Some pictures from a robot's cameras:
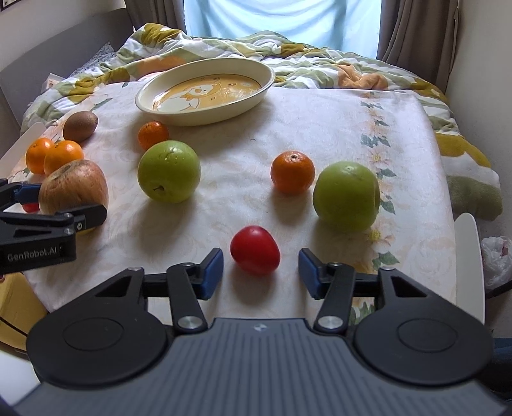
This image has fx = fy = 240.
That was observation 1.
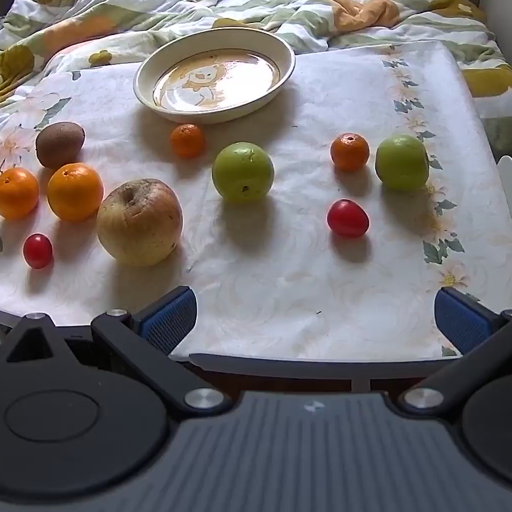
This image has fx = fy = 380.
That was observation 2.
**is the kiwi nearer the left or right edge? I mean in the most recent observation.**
left

